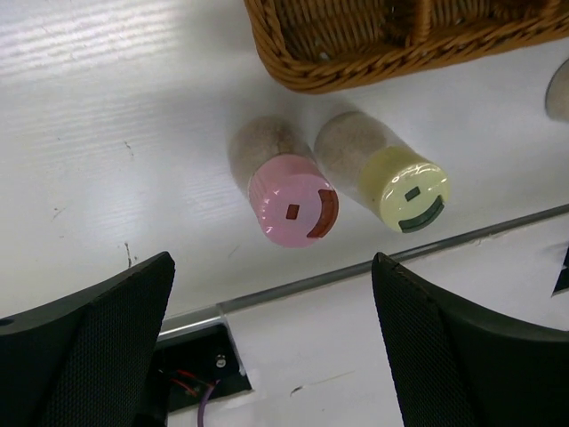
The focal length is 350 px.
Along the approach direction, how far must the gripper still advance to reach the pink-capped bottle at <292, 211>?
43 mm
Are my fingertips within 80 mm of the yellow-green-capped bottle at <412, 192>?
No
Does the pink-capped bottle at <292, 211> lie left or right of the jaws?
Right
